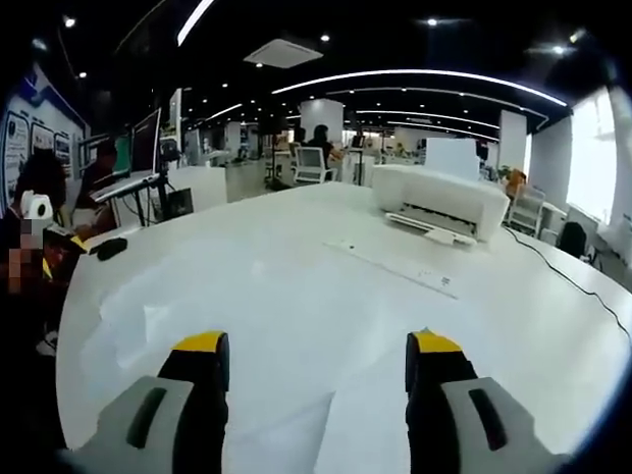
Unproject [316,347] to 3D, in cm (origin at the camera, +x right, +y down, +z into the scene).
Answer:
(0.0, 12.0, 21.4)

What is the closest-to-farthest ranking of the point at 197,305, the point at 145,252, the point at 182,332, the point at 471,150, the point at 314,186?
1. the point at 182,332
2. the point at 197,305
3. the point at 145,252
4. the point at 471,150
5. the point at 314,186

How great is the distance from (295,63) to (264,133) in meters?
2.17

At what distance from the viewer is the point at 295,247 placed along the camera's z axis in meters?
0.43

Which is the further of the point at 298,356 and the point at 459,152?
the point at 459,152

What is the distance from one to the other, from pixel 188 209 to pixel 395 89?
5131 millimetres

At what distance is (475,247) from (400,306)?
33.9 centimetres

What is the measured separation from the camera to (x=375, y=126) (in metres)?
5.06

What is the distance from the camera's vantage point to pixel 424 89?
12.001ft

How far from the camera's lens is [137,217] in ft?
4.18

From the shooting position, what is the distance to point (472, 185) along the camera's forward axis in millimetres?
446

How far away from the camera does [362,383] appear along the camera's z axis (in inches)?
6.66

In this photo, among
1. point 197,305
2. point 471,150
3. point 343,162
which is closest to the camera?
point 197,305

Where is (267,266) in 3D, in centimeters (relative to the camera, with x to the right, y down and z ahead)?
(-8.4, 5.1, 36.3)

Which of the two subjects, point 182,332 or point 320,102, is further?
point 320,102

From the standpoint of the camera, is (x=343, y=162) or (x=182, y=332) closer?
(x=182, y=332)

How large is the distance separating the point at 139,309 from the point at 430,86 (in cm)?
562.1

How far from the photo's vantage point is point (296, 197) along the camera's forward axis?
31.66 inches

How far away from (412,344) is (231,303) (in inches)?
9.71

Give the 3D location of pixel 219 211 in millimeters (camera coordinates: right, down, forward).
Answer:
(-313, -83, 648)

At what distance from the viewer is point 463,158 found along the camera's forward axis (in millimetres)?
640

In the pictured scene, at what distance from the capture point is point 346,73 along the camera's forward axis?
3495 millimetres

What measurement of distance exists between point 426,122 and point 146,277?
21.043 feet
